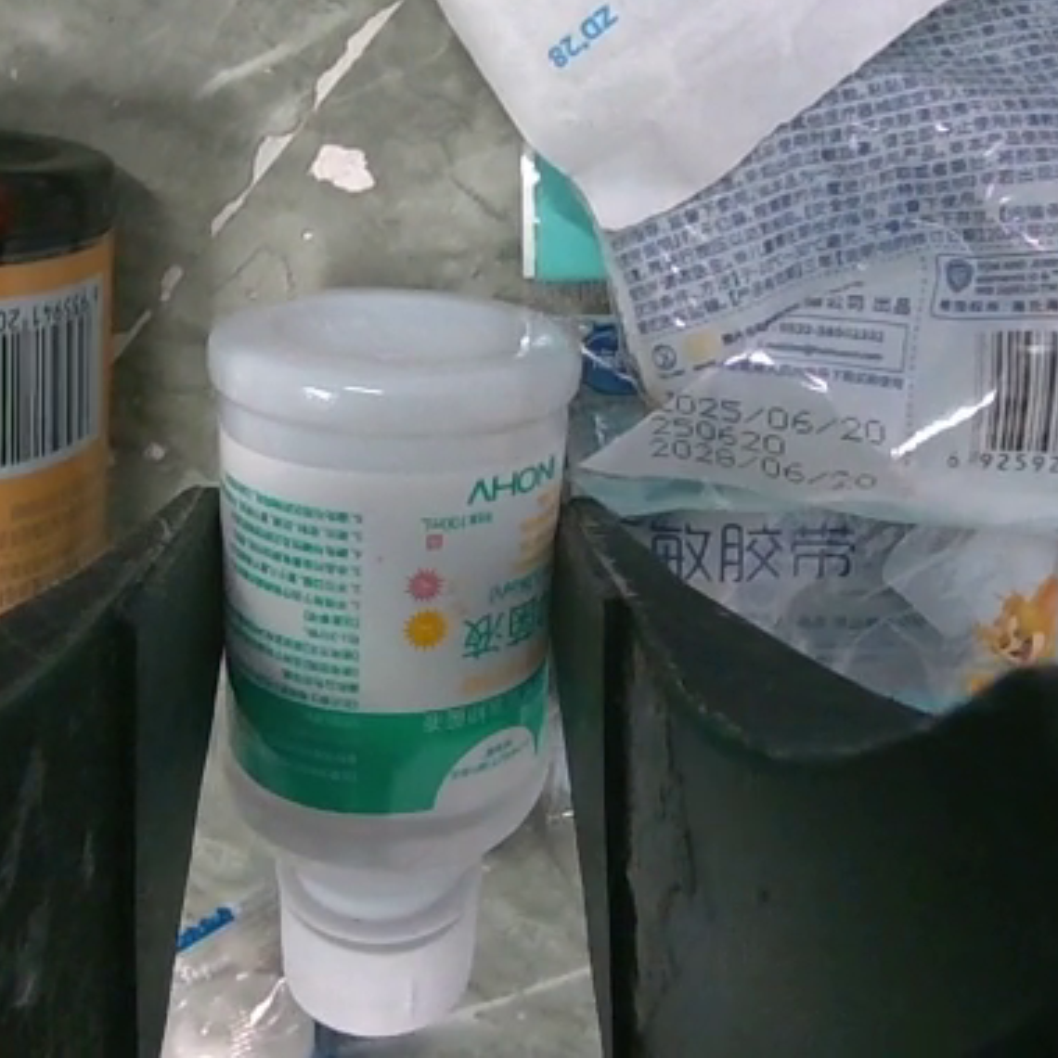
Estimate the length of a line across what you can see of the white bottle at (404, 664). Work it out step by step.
Actual size ~ 3.9 cm
Edge pixels: (229, 664), (547, 664)
Size in pixels = 547 - 229 = 318 px
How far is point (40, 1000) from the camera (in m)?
0.077
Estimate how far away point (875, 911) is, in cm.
4.7
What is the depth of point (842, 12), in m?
0.119
